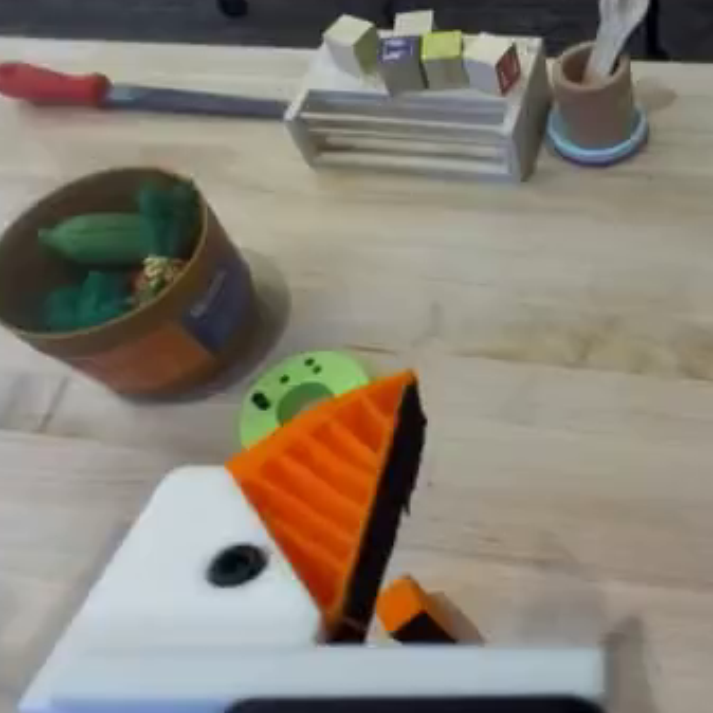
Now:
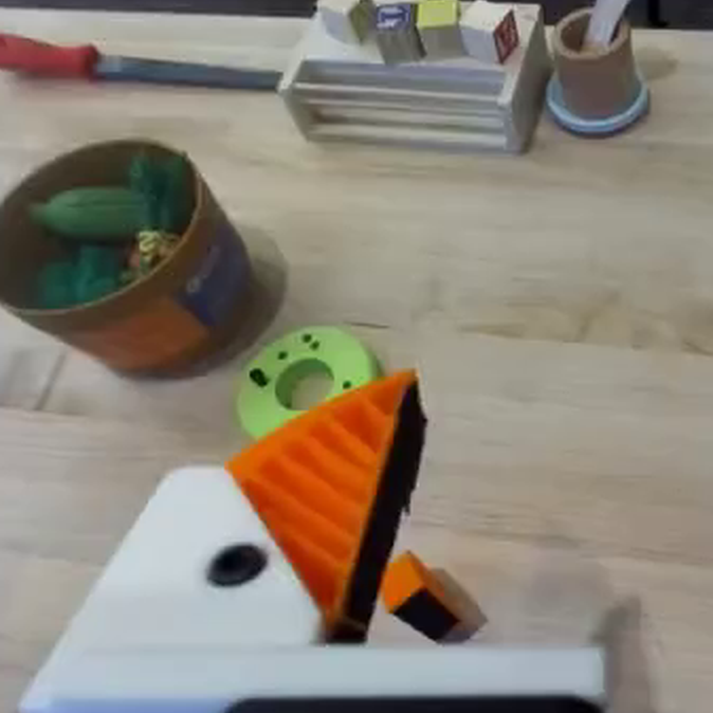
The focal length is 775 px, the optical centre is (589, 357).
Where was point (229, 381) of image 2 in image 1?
[231, 405]
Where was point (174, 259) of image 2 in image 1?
[179, 283]
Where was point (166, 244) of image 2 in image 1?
[171, 269]
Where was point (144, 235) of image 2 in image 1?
[151, 261]
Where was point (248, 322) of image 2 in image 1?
[251, 346]
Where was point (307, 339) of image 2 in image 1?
[309, 363]
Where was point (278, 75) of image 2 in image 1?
[284, 104]
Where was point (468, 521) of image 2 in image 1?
[467, 545]
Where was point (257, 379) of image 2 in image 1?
[258, 403]
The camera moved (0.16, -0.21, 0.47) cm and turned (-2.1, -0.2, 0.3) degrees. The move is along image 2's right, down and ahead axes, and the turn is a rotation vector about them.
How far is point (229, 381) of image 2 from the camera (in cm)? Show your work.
In image 1: (231, 405)
Lens distortion: small
Corrected for the turn = (231, 405) rotated by (2.1, 0.2, -0.3) degrees = (235, 378)
Parallax in x = 235 - 229 = 6 px, too small to triangulate
Estimated depth ≈ 52.0 cm
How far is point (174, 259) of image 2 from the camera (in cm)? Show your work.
In image 1: (179, 283)
Lens distortion: small
Corrected for the turn = (179, 283) rotated by (2.1, 0.2, -0.3) degrees = (180, 257)
Parallax in x = 180 - 174 = 6 px, too small to triangulate
Estimated depth ≈ 45.1 cm
